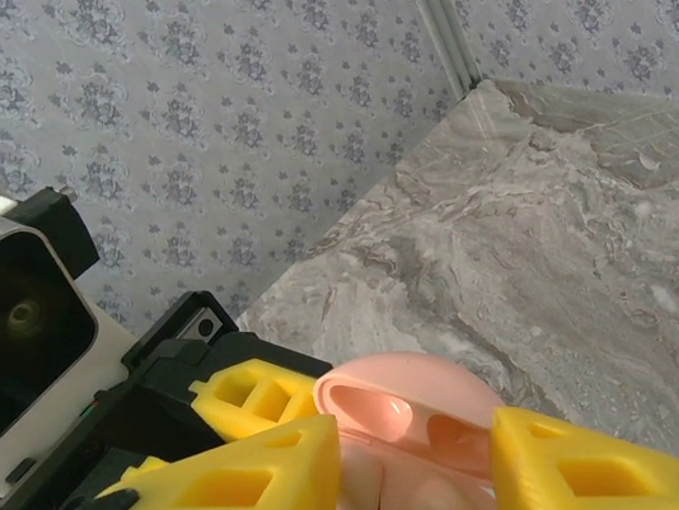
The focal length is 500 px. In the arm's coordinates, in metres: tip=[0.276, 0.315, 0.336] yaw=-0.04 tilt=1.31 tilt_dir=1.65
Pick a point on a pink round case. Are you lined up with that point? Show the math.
Pink round case: pixel (413, 411)
Going straight down, the gripper lands at: (433, 454)
Gap right in the picture: about -0.001 m
Gap up in the picture: about 0.006 m
Picture right, in the arm's axes = (cos(yaw), sin(yaw)) = (cos(-0.04), sin(-0.04)) = (0.999, -0.040)
Picture up, in the arm's axes = (-sin(yaw), cos(yaw)) = (0.040, 0.999)
Move = gap right * picture right + gap up * picture up = -0.001 * (0.999, -0.040) + 0.006 * (0.040, 0.999) = (-0.001, 0.006) m
Goal = tip + move = (0.276, 0.315) + (-0.001, 0.006) = (0.275, 0.321) m
Distance to move = sqrt((-0.001)^2 + 0.006^2) = 0.006 m
Lined up (within 0.02 m)? 0.006 < 0.02, so yes
